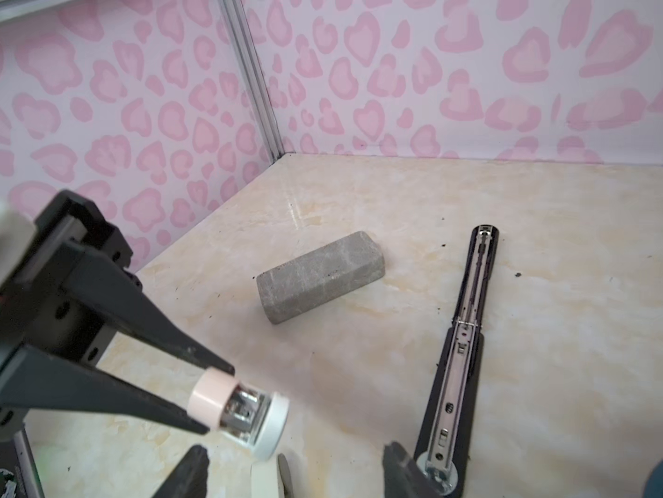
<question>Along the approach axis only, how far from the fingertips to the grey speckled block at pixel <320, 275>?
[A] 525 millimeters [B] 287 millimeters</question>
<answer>[B]</answer>
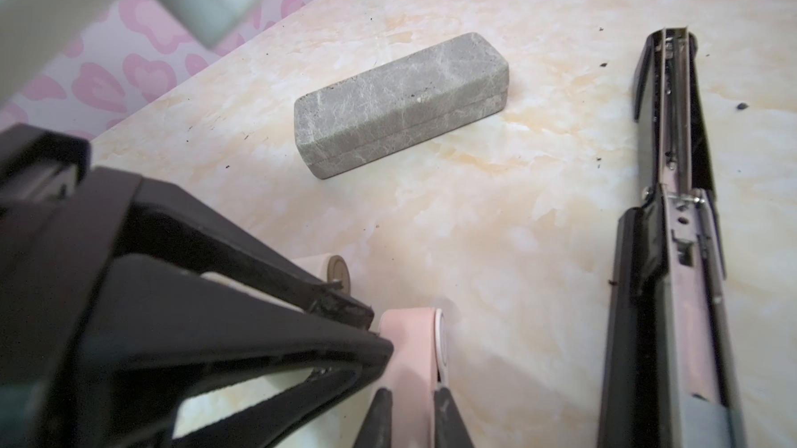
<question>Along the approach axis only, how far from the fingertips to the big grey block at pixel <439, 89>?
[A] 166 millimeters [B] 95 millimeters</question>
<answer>[A]</answer>
